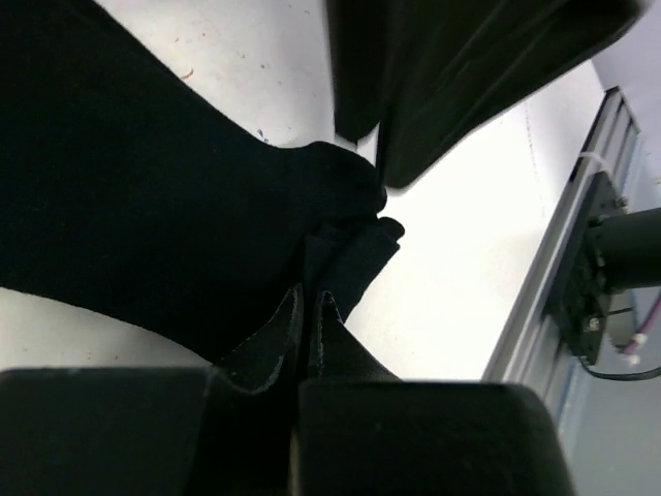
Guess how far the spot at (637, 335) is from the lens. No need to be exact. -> Somewhere near 39 centimeters.
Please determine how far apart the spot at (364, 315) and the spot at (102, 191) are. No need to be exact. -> Just about 12 centimeters.
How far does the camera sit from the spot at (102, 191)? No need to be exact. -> I'd say 13 centimeters.
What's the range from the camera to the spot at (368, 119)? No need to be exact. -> Somewhere near 15 centimeters.
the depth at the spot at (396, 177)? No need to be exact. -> I'd say 12 centimeters.
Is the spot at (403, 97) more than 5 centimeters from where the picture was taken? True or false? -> True.
